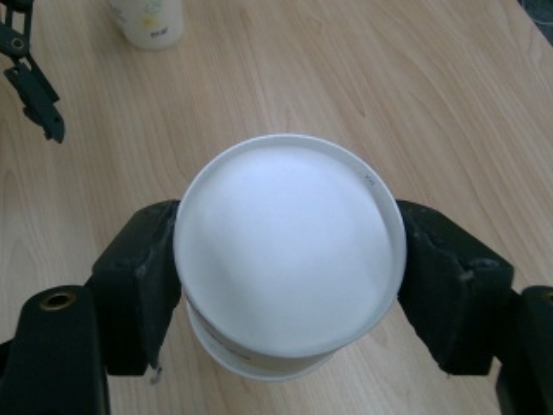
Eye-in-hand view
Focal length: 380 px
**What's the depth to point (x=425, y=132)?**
approx. 12.2 in

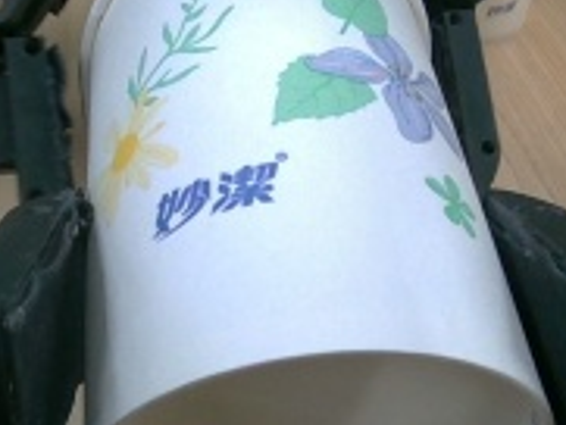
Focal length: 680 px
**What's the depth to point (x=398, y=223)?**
approx. 3.0 in

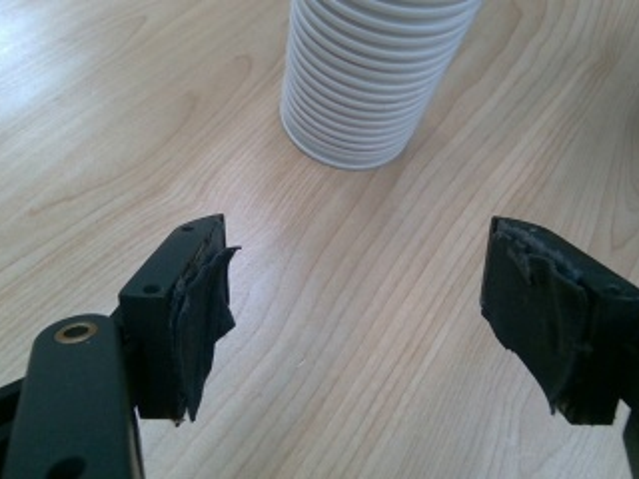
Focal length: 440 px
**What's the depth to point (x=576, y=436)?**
approx. 7.0 in

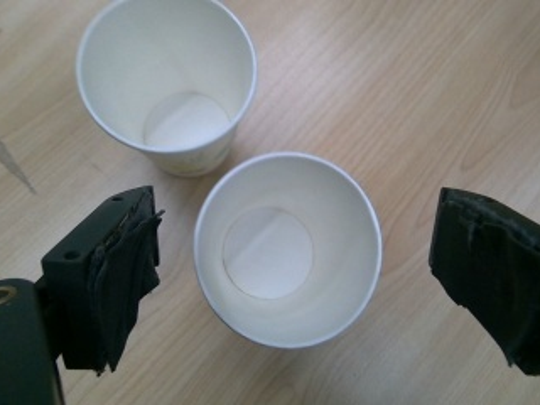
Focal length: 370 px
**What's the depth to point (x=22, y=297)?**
approx. 2.5 in

